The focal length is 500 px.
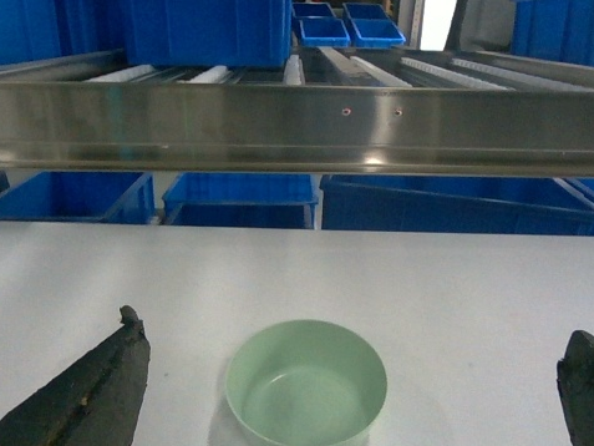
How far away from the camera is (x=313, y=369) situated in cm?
42.4

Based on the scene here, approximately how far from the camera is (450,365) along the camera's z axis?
433mm

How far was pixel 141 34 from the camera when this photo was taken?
3.265ft

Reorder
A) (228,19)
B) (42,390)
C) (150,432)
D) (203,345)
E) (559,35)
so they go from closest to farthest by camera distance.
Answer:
(42,390) < (150,432) < (203,345) < (228,19) < (559,35)

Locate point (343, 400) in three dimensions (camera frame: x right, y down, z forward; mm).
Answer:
(38, 143, 399)

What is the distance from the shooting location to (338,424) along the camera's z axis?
0.38 metres

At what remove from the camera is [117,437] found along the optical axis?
0.09 metres

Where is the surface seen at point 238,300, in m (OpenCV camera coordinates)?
(-0.059, 0.080, 0.509)

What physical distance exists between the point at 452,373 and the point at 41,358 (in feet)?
1.17

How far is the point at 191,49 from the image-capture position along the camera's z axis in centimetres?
100.8

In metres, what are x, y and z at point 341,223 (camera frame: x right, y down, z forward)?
(0.081, 0.001, 0.886)

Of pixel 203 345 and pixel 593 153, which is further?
pixel 593 153

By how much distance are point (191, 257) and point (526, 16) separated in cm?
119.7

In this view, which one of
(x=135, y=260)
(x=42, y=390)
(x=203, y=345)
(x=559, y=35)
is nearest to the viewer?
(x=42, y=390)

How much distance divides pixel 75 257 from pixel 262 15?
0.63 meters

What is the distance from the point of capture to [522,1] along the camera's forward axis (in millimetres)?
1321

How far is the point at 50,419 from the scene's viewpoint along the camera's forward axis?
0.07 meters

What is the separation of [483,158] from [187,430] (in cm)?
44.0

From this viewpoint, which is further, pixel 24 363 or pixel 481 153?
pixel 481 153

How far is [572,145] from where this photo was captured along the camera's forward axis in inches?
22.86

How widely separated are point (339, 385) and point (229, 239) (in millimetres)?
257

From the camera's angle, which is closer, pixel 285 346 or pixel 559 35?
pixel 285 346

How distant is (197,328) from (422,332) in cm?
21.4
